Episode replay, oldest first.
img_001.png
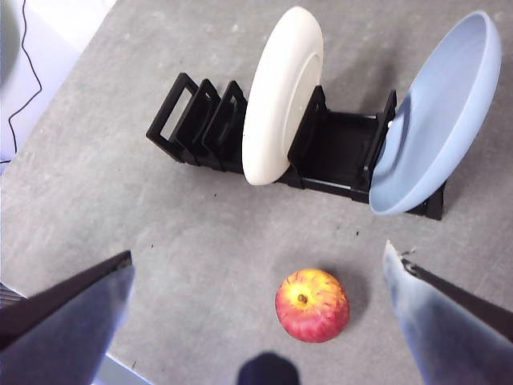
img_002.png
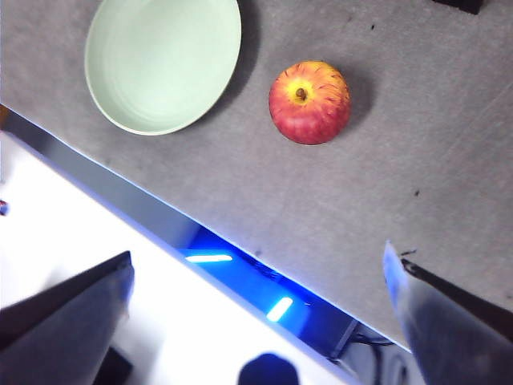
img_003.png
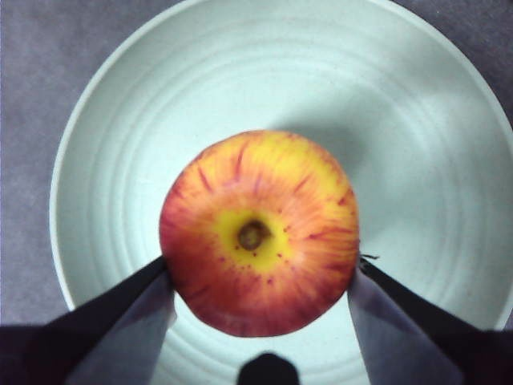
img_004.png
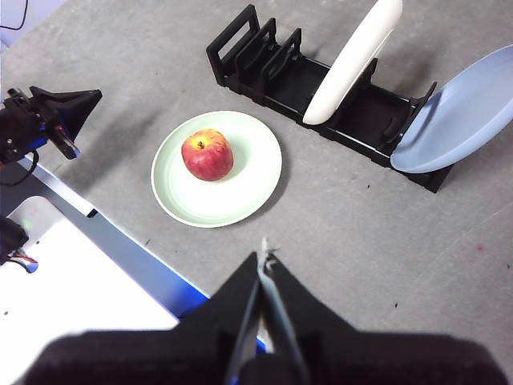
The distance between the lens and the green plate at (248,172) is 21.7 inches.
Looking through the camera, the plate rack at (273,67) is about 22.7 inches away.
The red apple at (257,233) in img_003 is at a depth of 4.2 inches.
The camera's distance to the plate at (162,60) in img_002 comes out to 16.5 inches.
